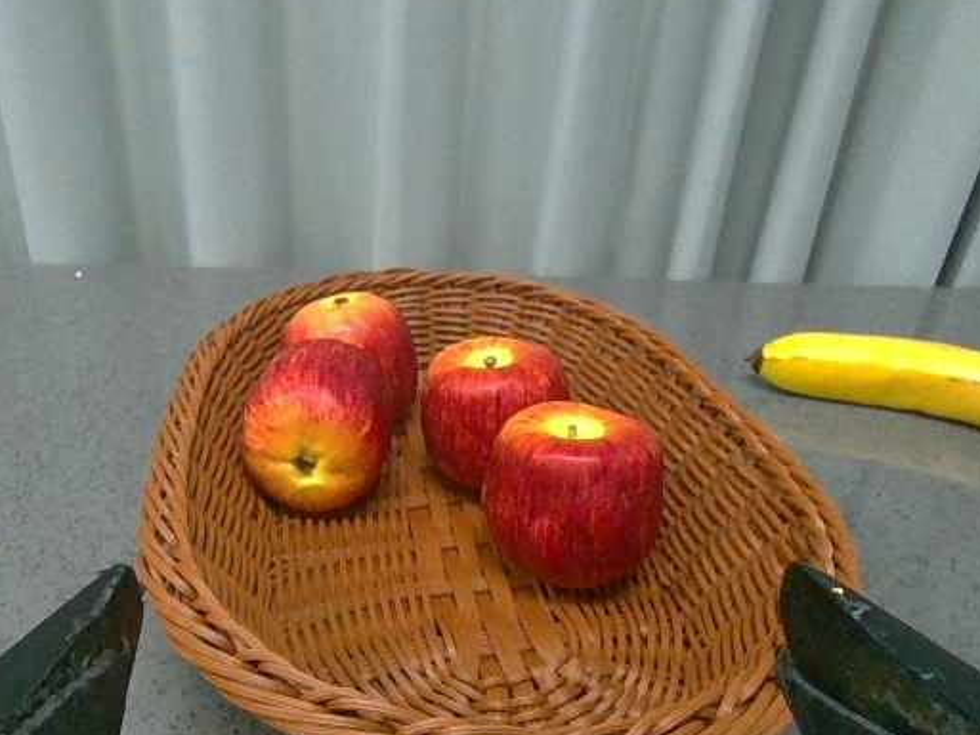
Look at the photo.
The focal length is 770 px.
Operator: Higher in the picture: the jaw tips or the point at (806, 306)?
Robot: In the picture, the point at (806, 306) appears higher than the jaw tips.
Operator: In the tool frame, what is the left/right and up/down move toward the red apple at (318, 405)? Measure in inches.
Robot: It's 1.3 inches left and 3.2 inches down in the gripper's frame.
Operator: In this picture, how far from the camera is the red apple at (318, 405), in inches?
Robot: About 12.2 inches.
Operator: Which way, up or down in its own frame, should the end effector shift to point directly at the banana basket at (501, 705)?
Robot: Move down.
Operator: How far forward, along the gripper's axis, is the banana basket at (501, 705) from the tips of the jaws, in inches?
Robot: 3.8 inches more.
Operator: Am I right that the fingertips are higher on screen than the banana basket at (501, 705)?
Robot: Yes.
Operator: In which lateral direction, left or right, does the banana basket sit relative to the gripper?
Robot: I'd say right.
